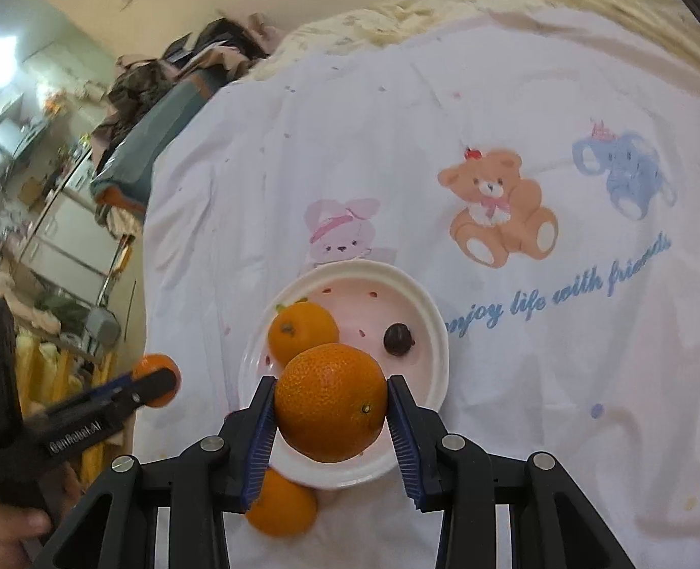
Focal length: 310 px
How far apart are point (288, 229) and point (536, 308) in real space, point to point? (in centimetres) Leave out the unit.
28.6
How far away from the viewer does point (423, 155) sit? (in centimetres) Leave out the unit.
33.0
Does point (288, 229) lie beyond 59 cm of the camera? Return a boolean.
false
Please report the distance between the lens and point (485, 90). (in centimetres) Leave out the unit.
33.7
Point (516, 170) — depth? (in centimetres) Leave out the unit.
26.7
